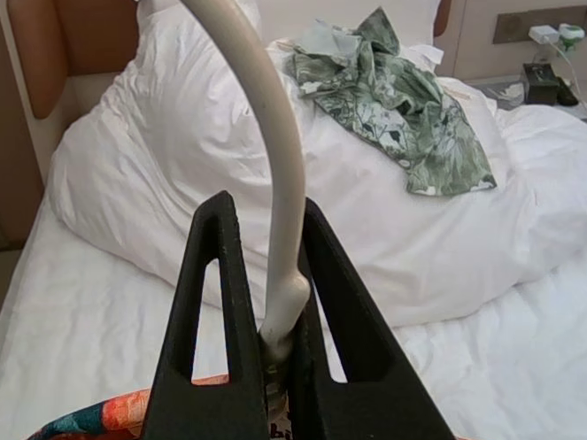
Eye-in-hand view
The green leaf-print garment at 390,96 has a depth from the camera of 101.1 cm.
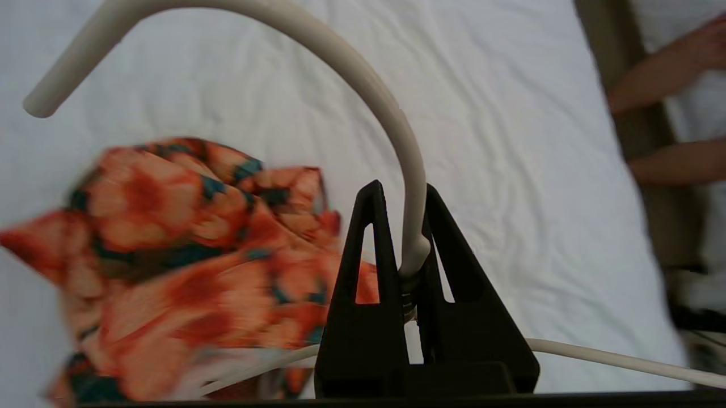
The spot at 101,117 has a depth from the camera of 43.7 cm.
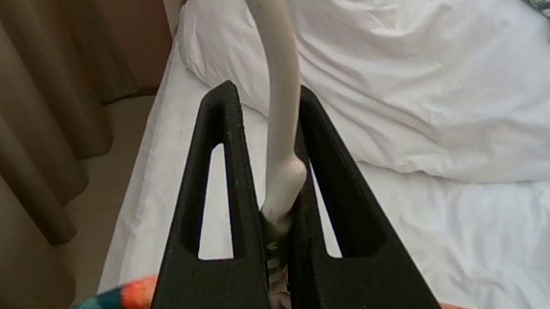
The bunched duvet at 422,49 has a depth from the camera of 92.5 cm.
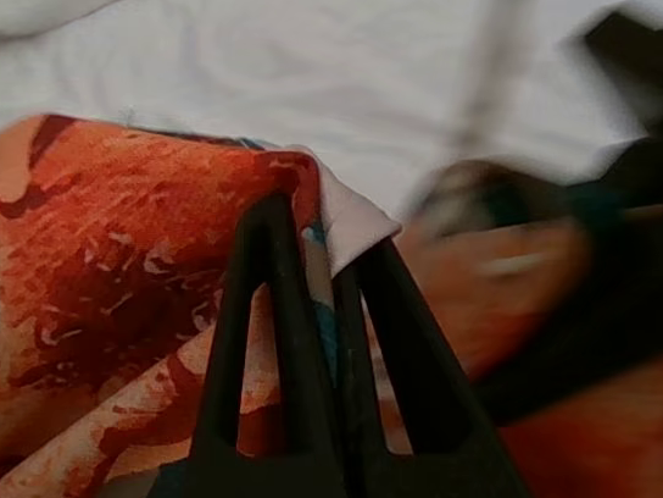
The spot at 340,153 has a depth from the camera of 64.9 cm.
